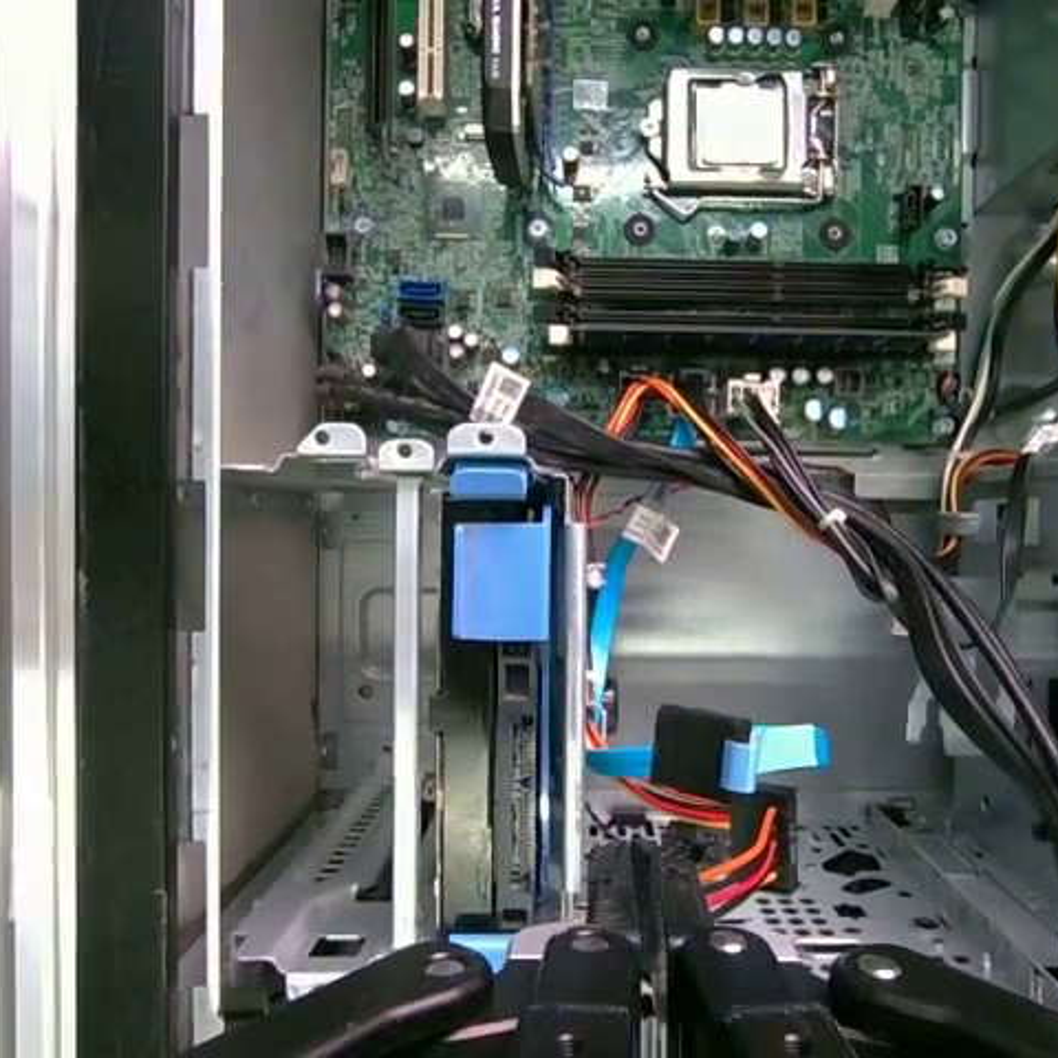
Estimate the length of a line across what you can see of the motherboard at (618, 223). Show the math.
Physical size: about 24.2 cm
Edge pixels: (327, 223), (962, 223)
Size in pixels = 962 - 327 = 635 px
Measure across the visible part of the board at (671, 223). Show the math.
Physical size: about 24.2 cm
Edge pixels: (327, 223), (962, 223)
Size in pixels = 962 - 327 = 635 px
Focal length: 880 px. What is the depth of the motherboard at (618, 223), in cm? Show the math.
Distance = focal length * physical size / size in pixels = 880 * 24.2 / 635 = 33.5 cm
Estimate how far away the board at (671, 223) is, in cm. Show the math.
Distance = focal length * physical size / size in pixels = 880 * 24.2 / 635 = 33.5 cm
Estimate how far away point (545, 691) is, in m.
0.203
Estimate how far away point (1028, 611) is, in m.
0.340
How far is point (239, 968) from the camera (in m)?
0.189
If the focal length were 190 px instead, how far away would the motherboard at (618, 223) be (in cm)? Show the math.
Distance = focal length * physical size / size in pixels = 190 * 24.2 / 635 = 7.2 cm
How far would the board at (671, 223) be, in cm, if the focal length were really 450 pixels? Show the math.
Distance = focal length * physical size / size in pixels = 450 * 24.2 / 635 = 17.1 cm
